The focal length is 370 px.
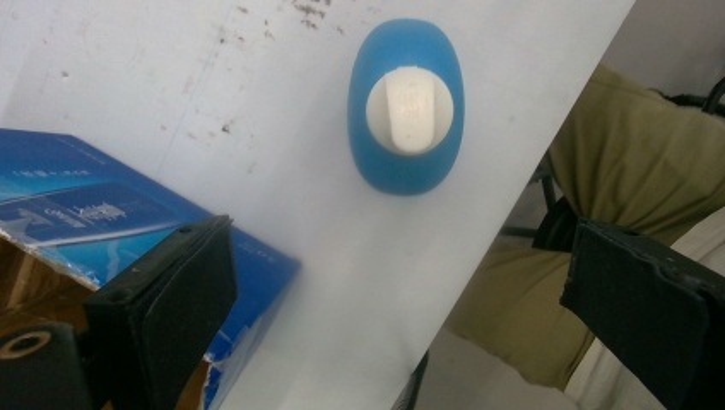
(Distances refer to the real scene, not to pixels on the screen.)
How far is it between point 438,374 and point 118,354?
3.543 feet

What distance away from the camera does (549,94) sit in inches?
12.27

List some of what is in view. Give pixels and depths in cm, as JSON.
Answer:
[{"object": "bottle", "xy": [407, 105], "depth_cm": 13.2}]

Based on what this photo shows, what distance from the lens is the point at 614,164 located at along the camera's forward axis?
0.438 m

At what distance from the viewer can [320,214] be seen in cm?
33.4

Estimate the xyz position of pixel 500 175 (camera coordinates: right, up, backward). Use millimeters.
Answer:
(121, 26, -322)

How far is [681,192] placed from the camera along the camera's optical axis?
1.352 feet

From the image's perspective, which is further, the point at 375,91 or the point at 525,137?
the point at 525,137

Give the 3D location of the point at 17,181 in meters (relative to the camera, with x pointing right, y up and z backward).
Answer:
(-0.207, 0.014, -0.221)

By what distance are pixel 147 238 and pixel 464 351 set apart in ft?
3.122

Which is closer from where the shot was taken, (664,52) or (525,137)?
(525,137)

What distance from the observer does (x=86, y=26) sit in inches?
12.88

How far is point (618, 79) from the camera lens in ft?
1.466

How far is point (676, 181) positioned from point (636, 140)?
6.1 centimetres

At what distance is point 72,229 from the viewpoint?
8.11 inches

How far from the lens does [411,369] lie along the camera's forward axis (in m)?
0.347

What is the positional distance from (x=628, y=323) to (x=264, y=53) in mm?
323

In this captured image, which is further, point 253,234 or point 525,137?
point 253,234
